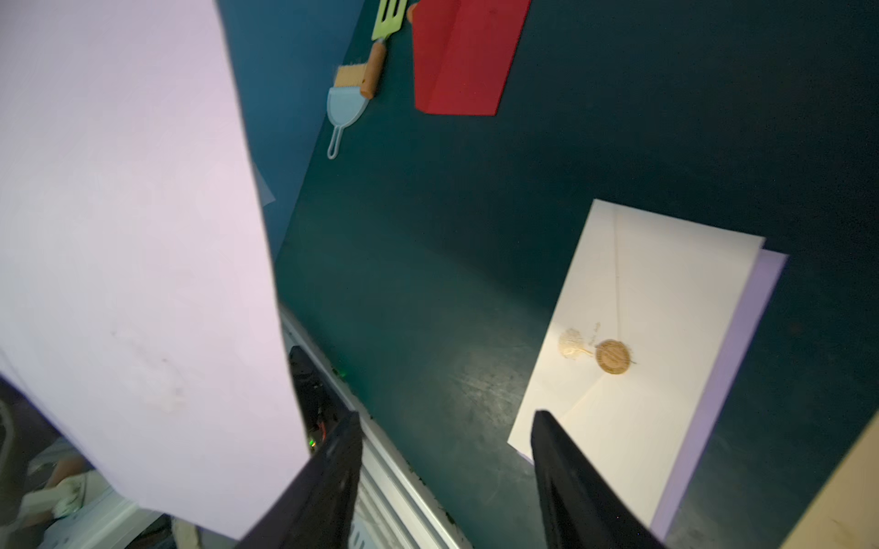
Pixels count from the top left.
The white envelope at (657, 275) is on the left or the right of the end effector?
right

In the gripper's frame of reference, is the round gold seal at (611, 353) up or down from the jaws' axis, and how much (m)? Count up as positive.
-0.091

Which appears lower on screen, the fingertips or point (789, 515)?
Point (789, 515)

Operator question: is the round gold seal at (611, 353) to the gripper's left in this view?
No

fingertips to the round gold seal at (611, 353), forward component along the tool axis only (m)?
0.132

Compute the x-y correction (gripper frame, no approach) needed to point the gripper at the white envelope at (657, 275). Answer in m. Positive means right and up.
[0.169, -0.033]

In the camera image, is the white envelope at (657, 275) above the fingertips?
Yes

